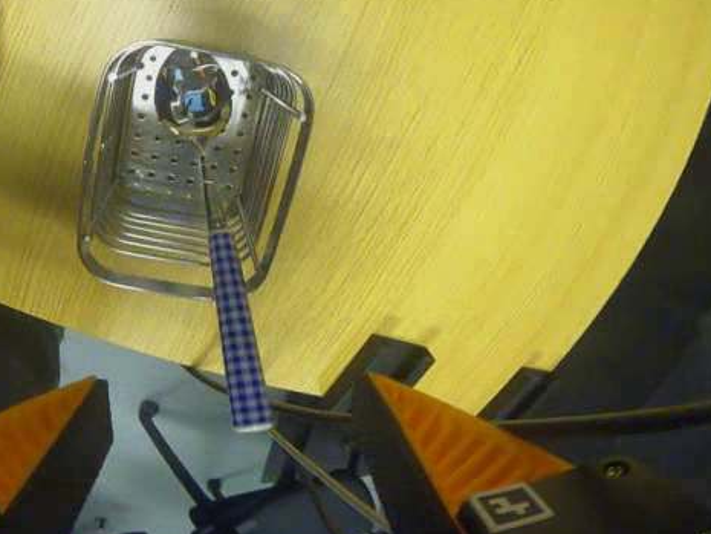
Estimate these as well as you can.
Which object has the greater depth, point column 285, row 384 or the table located at column 413, row 20? Answer in a sentence. Of point column 285, row 384 and the table located at column 413, row 20, the more distant from the viewpoint is point column 285, row 384.
Report the point-to-point distance between point column 340, row 140 and the table located at column 413, row 20. Roughly is fine. Answer in a sentence. The Euclidean distance from point column 340, row 140 to the table located at column 413, row 20 measures 92 millimeters.
Quick one: point column 297, row 346 nearer the lens than point column 146, row 144? Return a boolean. False
500 millimeters: is point column 340, row 140 farther than that from the camera? Return a boolean. False
From the camera's point of view, is point column 20, row 13 or point column 412, row 239 farther away? Answer in a sentence. Of the pair point column 412, row 239 and point column 20, row 13, the one farther out is point column 412, row 239.
How far back from the lens is point column 156, row 32? Roughly is fine. Answer in a sentence. The distance between the lens and point column 156, row 32 is 216 millimeters.
Find the distance between point column 156, row 32 and point column 20, row 13. Roughly is fine. Answer in a sentence. The distance from point column 156, row 32 to point column 20, row 13 is 78 millimeters.
